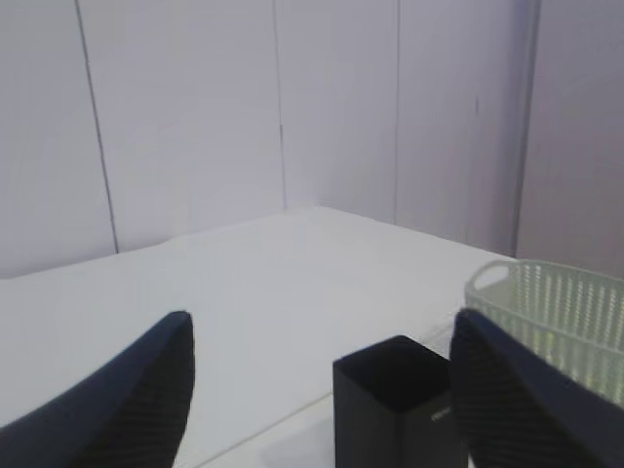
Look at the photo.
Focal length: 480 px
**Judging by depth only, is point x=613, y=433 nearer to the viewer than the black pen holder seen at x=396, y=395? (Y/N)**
Y

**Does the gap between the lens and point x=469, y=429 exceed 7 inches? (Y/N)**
N

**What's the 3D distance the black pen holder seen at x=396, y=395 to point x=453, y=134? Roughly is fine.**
Straight line: 125 centimetres.

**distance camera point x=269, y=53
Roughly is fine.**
That's 101 centimetres.

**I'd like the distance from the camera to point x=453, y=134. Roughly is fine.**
Close to 146 centimetres.

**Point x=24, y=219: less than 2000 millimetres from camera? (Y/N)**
Y

